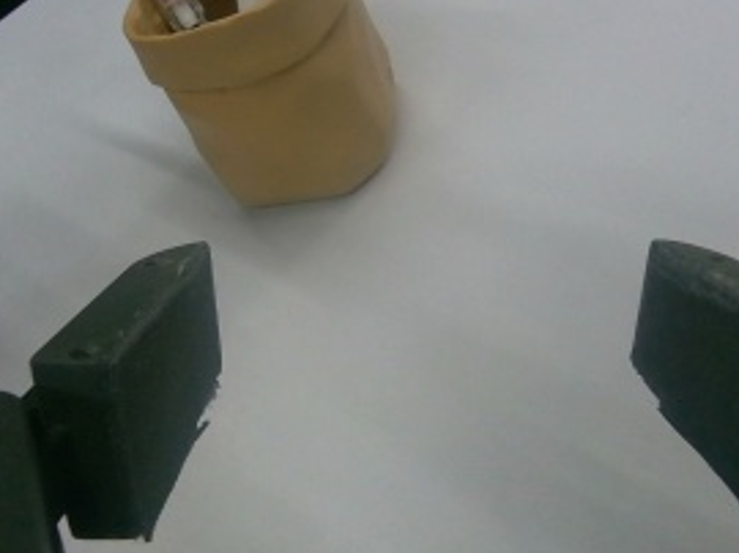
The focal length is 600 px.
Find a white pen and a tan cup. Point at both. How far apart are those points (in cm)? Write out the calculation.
White pen: at (182, 9), depth ≈ 18.6 cm
Tan cup: at (275, 78), depth ≈ 17.1 cm
Offset in the image plane ≈ 4.2 cm
Depth offset = 18.6 − 17.1 = 1.5 cm
Straight-line distance = √(offset in the image plane² + depth offset²) = √(4.2² + 1.5²) = 4.5 cm
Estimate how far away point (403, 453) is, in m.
0.156
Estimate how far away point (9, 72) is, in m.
0.361
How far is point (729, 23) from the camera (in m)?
0.214
